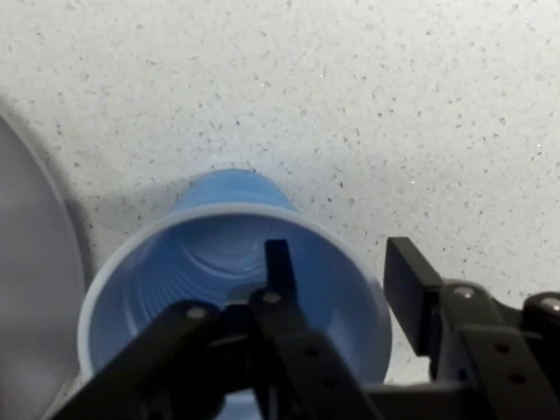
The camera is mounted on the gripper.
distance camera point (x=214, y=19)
About 23.4 cm.

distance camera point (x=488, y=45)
About 24.8 cm.

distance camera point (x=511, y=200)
About 27.1 cm.

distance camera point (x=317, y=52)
About 24.2 cm.

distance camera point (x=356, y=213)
About 26.6 cm.

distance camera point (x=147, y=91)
About 24.0 cm.

